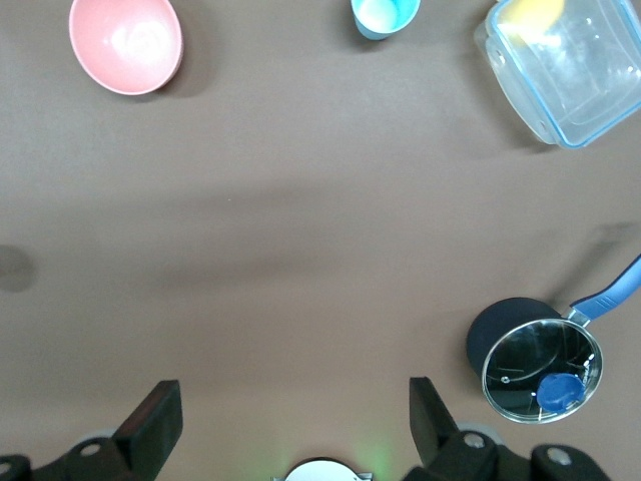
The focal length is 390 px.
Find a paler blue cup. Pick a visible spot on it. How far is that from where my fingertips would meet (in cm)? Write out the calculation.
Where the fingertips would meet: at (297, 383), depth ≈ 16.4 cm
Paler blue cup: at (379, 19), depth ≈ 49.7 cm
Forward = object depth - fingertip depth = 49.7 - 16.4 = 33.3 cm
Right of the fingertips ≈ 8.3 cm
Down from the fingertips ≈ -34.7 cm
Straight-line distance = √(forward² + right² + down²) = √(33.3² + 8.3² + (-34.7)²) = 48.8 cm
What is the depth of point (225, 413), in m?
0.673
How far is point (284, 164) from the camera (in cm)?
55.7
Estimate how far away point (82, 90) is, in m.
0.533
